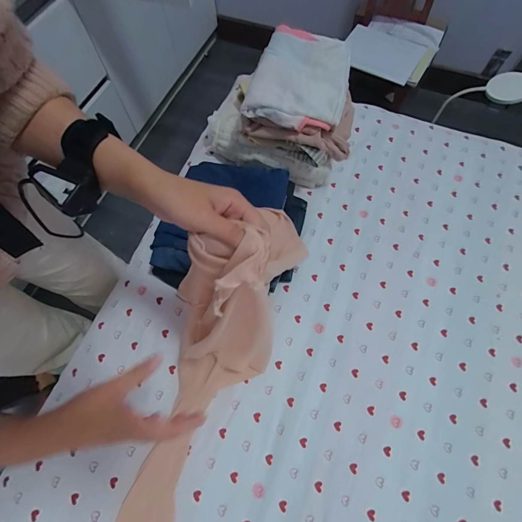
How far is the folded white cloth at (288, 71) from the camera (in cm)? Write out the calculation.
Opposite edges: (255, 69), (347, 93)
True size ≈ 19.8 cm
Size in the image = √((347 − 255)² + (93 − 69)²) = 95 px
Focal length ≈ 320 px
Depth = focal length × true size / size in the image = 320 × 19.8 / 95 = 66.7 cm
